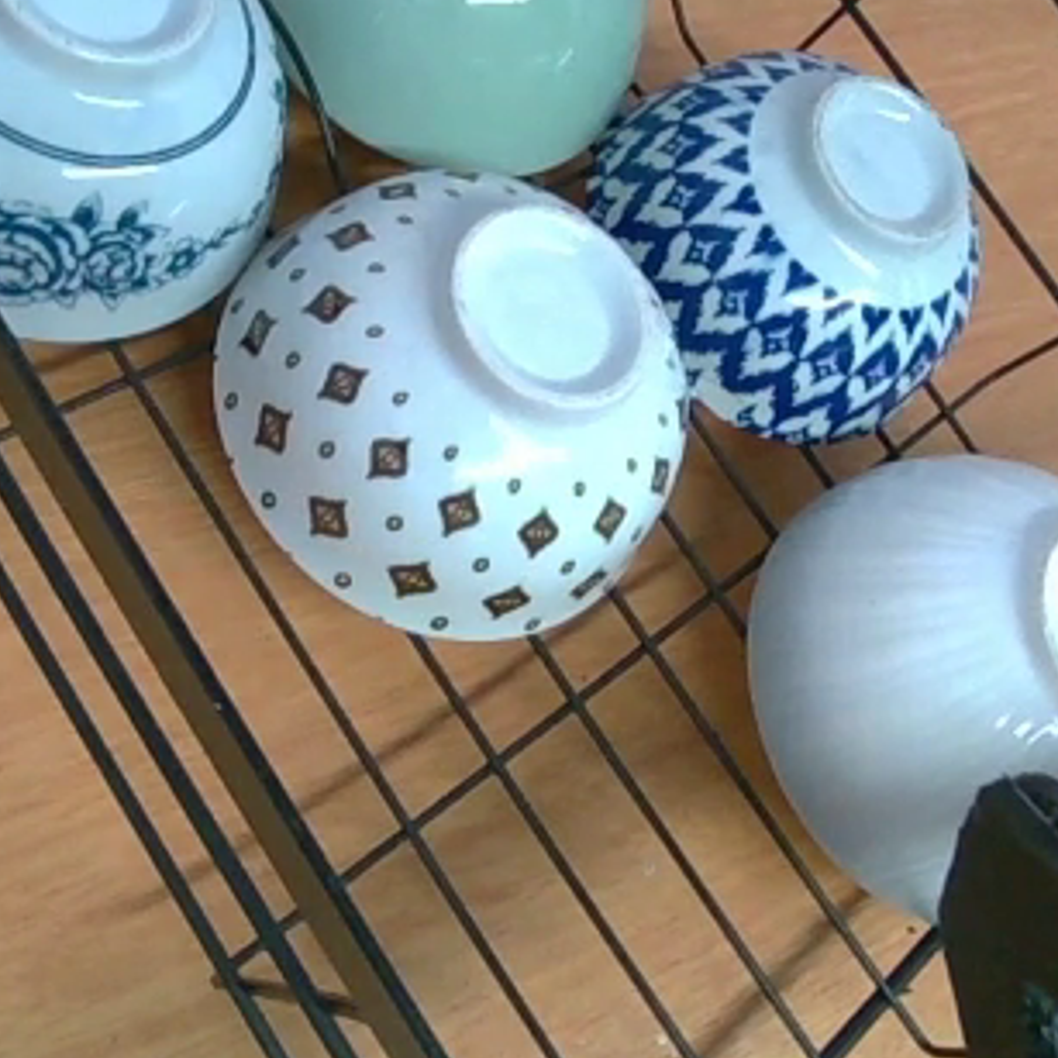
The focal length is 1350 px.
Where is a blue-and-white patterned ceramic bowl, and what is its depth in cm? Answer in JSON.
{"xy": [790, 191], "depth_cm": 33.9}
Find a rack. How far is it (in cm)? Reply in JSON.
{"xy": [429, 852], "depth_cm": 30.2}
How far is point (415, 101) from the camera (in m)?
0.34
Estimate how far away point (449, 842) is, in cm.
31.2
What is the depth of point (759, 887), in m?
0.34
